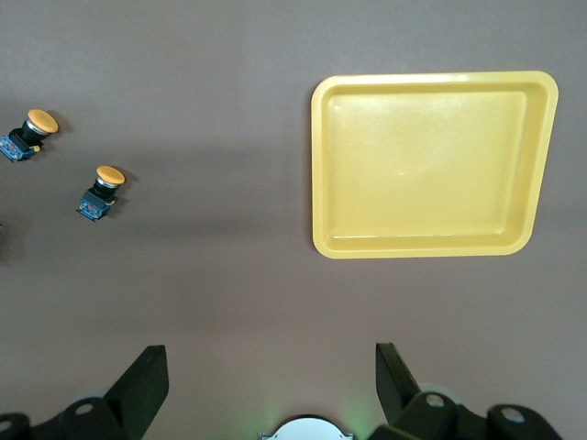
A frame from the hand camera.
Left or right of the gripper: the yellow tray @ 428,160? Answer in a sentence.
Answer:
Relative to the end effector, the yellow tray @ 428,160 falls on the right.
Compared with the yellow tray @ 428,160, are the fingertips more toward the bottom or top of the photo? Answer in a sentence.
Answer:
The fingertips are closer to the bottom edge than the yellow tray @ 428,160.
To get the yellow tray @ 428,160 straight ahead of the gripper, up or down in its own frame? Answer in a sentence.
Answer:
In the end effector's frame, the vertical direction toward the yellow tray @ 428,160 is up.
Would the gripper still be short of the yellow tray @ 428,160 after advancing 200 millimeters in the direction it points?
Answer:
yes
